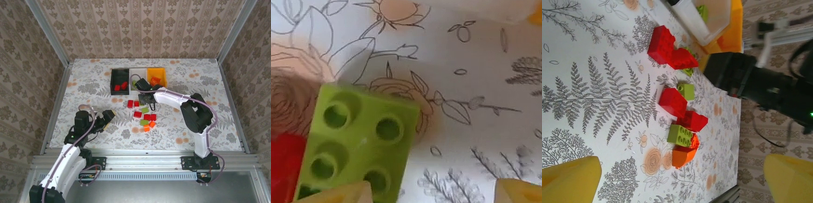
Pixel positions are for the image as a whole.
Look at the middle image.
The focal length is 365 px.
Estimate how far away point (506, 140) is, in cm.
13.1
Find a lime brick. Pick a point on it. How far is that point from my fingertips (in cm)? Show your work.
Where the fingertips would meet: pixel (433, 196), depth ≈ 9.3 cm
Lime brick: pixel (351, 147), depth ≈ 11.2 cm
Ahead = object depth − fingertip depth = 11.2 − 9.3 = 1.9 cm
Right of the fingertips ≈ -2.5 cm
Down from the fingertips ≈ -0.8 cm
Distance = √(ahead² + right² + down²) = √(1.9² + (-2.5)² + (-0.8)²) = 3.2 cm
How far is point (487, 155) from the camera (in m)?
0.131
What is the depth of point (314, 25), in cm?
13.1
